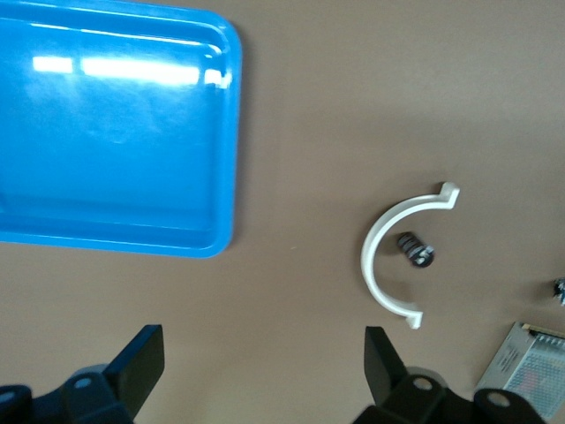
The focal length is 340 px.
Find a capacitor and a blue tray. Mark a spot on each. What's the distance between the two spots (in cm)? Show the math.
Capacitor: pixel (417, 251), depth ≈ 39.3 cm
Blue tray: pixel (120, 92), depth ≈ 37.4 cm
Offset across the image ≈ 37.7 cm
Depth offset = 39.3 − 37.4 = 1.9 cm
Distance = √(offset across the image² + depth offset²) = √(37.7² + 1.9²) = 37.7 cm
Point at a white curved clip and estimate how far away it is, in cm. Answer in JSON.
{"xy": [444, 200], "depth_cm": 40.4}
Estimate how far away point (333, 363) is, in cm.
50.7
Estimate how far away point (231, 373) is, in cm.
50.9
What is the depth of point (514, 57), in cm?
37.2
